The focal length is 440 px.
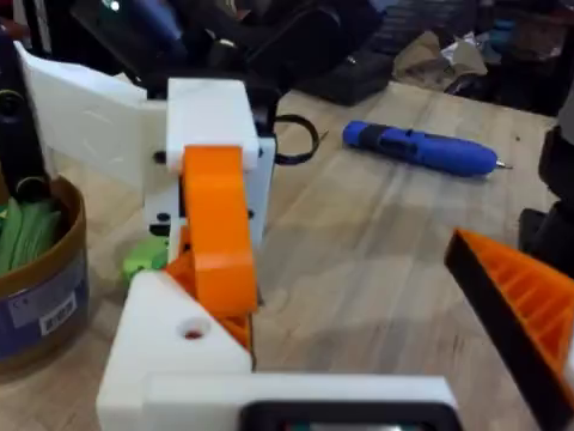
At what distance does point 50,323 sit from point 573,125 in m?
0.429

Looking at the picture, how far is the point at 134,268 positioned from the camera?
367 mm

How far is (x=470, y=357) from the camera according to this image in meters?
0.366

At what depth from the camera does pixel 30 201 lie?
28.3 cm

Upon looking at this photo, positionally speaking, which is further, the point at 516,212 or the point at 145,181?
the point at 516,212

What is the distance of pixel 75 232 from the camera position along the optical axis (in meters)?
0.281

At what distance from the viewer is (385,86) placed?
2.904 ft

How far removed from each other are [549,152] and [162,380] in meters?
0.399

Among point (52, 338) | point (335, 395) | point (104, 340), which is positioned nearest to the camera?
point (335, 395)

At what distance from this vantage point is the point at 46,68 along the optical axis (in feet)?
0.770

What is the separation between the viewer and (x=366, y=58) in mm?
809

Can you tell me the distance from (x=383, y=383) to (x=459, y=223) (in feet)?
1.426

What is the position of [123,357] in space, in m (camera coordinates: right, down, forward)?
(-0.056, 0.049, 0.145)

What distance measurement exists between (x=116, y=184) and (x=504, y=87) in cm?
177.4

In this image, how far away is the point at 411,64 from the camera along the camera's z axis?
162.4cm

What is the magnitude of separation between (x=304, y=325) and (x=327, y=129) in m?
0.406

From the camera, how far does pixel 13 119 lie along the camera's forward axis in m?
0.247

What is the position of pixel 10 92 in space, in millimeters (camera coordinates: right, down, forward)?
(-159, -71, 239)

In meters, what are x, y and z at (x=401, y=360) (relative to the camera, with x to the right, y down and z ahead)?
(0.089, 0.115, 0.352)

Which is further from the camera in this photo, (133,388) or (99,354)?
(99,354)

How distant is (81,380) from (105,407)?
0.208m

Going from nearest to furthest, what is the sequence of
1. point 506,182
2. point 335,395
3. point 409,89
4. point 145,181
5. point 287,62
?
point 335,395 < point 145,181 < point 287,62 < point 506,182 < point 409,89

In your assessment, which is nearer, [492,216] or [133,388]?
[133,388]
